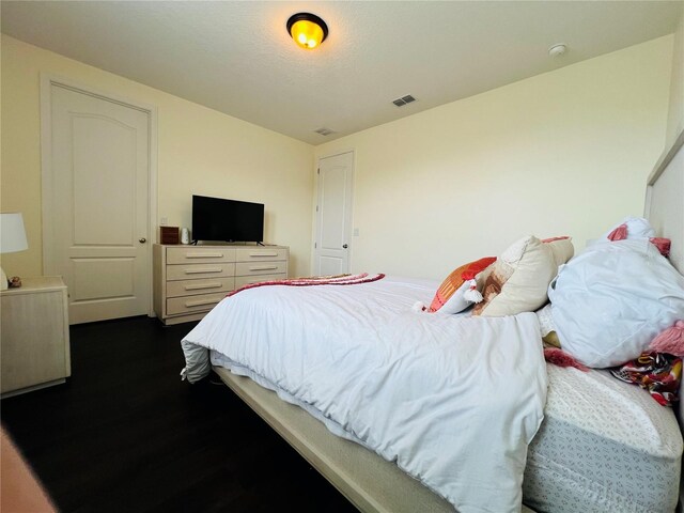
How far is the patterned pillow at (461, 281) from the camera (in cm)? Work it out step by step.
Edge pixels: (428, 311), (496, 257)
Real size ~ 42.0 cm
Size in the image = sqrt((496 - 428)**2 + (311 - 257)**2) = 87 px
Focal length ~ 270 px
Depth = focal length * real size / size in the image = 270 * 42.0 / 87 = 130.3 cm
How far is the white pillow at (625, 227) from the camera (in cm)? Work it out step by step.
Edge pixels: (602, 237), (654, 234)
Real size ~ 24.1 cm
Size in the image = sqrt((654 - 602)**2 + (237 - 234)**2) = 52 px
Depth = focal length * real size / size in the image = 270 * 24.1 / 52 = 125.1 cm
